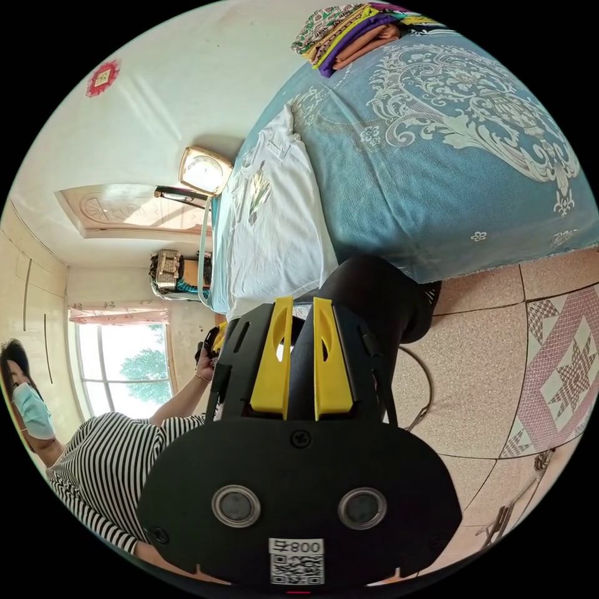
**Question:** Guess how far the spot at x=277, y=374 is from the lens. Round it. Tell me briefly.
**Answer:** 3 inches or so.

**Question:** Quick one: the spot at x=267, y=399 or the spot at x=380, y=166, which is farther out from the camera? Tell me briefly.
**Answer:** I'd go with the spot at x=380, y=166.

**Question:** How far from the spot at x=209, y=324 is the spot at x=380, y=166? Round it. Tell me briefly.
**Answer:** Estimated: 125 inches.

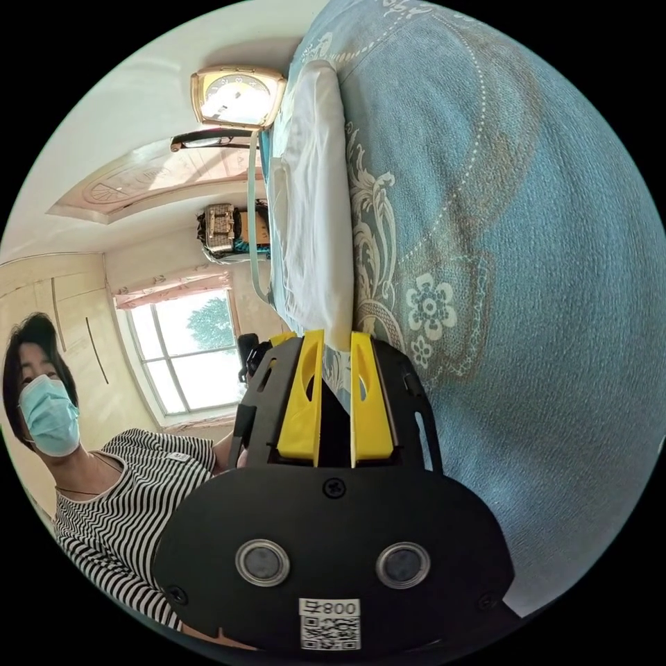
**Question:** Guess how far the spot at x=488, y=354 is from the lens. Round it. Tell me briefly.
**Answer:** 3 inches or so.

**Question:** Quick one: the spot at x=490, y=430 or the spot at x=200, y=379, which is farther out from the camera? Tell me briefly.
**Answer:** I'd go with the spot at x=200, y=379.

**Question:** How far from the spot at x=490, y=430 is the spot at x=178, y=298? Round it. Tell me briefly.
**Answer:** Estimated: 123 inches.

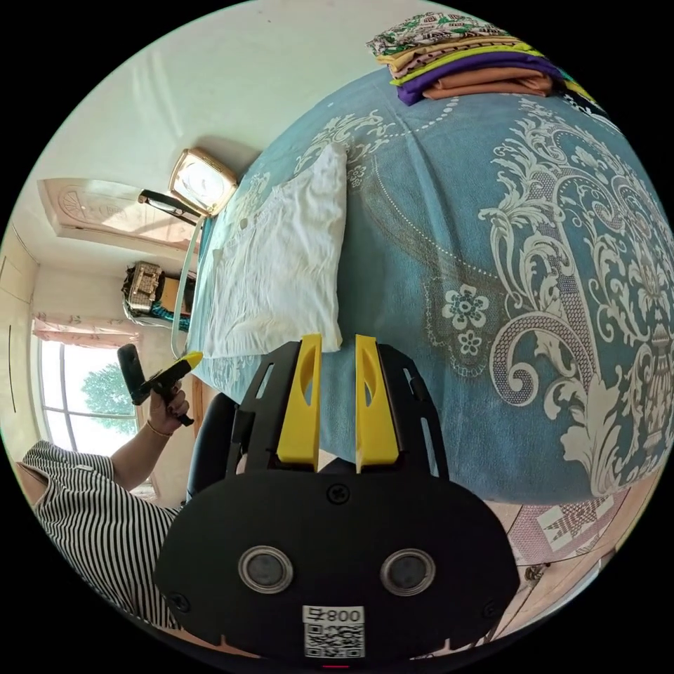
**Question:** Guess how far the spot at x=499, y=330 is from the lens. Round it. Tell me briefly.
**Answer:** 4 inches or so.

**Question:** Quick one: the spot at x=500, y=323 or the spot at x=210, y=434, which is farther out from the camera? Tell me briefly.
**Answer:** I'd go with the spot at x=210, y=434.

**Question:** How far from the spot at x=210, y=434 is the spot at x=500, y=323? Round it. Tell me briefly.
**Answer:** Estimated: 23 inches.

